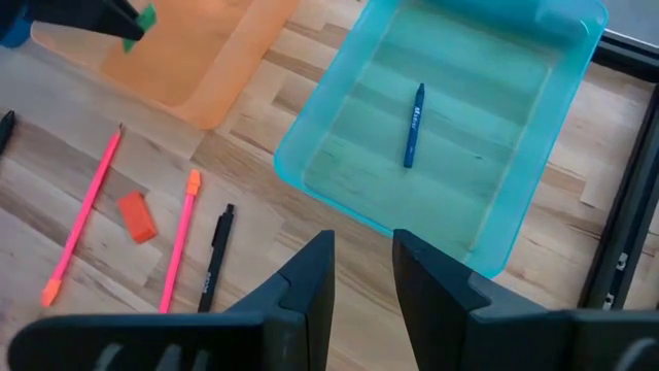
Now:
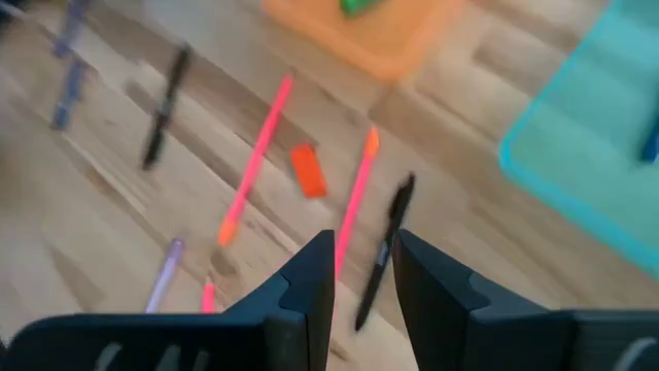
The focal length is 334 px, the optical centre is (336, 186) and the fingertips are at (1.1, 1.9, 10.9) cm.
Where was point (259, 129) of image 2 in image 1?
[89, 184]
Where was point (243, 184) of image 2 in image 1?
[70, 240]
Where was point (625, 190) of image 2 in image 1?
[399, 190]
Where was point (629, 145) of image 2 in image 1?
[397, 156]
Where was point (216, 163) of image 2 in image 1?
[44, 224]
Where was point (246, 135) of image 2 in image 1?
[76, 192]
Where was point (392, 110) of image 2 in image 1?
[211, 152]
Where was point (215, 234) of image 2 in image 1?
[40, 296]
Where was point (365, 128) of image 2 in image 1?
[187, 170]
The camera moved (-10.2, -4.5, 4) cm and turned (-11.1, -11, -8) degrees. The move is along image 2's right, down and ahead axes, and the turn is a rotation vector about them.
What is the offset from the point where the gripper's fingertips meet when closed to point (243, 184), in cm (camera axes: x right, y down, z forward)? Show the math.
In image 1: (70, 240)
Lens distortion: small
With the camera's turn undone = (70, 240) rotated by (11.1, 11, 8) degrees = (162, 144)
Shift in x = 162 − 243 = -81 px
Pixels from centre = 162 − 336 = -174 px
Depth = (focal length × move right − pixels from centre × move ahead) / shift = (334 × (-10.2) − (-174) × 4) / (-81) = (-3406.8 − (-696)) / (-81) = -2710.8 / (-81) = 33.5 cm
Right of the camera = (x − centre x) × depth / focal length = (243 − 336) × 33.5 / 334 = -9.3 cm
Down from the camera = (y − centre y) × depth / focal length = (184 − 186) × 33.5 / 334 = -0.2 cm
Offset = (right, down, depth) − fingertips = (-9.3, -0.2, 33.5) − (1.1, 1.9, 10.9) = (-10.4, -2.1, 22.6) cm
Would the fingertips close on that exact spot? no
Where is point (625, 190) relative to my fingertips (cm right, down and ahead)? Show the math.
In image 1: (399, 190)
Lens distortion: small
With the camera's turn undone = (399, 190) rotated by (11.1, 11, 8) degrees = (474, 137)
Shift in x = 474 − 625 = -151 px
Pixels from centre = 474 − 336 = 138 px
Depth = (focal length × move right − pixels from centre × move ahead) / shift = (334 × (-10.2) − 138 × 4) / (-151) = (-3406.8 − 552) / (-151) = -3958.8 / (-151) = 26.2 cm
Right of the camera ≈ 23.0 cm
Down from the camera ≈ 0.3 cm
Offset = (right, down, depth) − fingertips = (23.0, 0.3, 26.2) − (1.1, 1.9, 10.9) = (21.9, -1.6, 15.3) cm
Would the fingertips close on that exact spot? no
